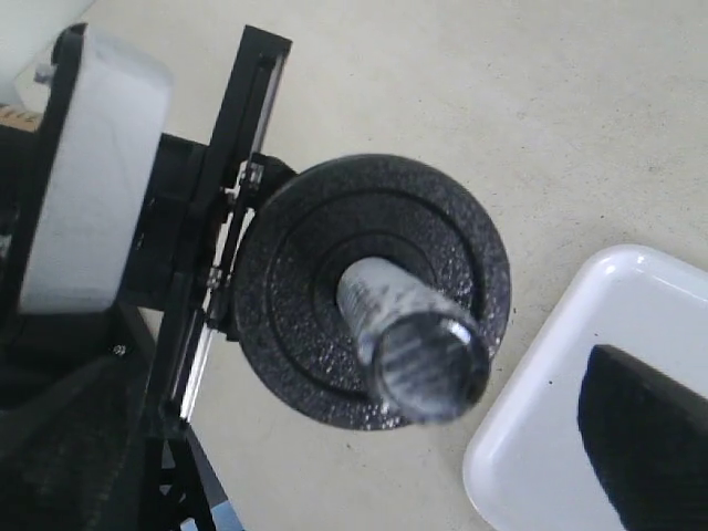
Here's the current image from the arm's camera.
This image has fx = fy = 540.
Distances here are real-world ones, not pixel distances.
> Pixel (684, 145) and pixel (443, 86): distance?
18.3 centimeters
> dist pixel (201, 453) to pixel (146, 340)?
10.4 centimeters
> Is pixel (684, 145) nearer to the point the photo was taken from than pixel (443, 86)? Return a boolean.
True
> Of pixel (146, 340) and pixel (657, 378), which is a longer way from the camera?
Pixel (146, 340)
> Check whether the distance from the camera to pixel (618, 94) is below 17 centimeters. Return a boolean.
False
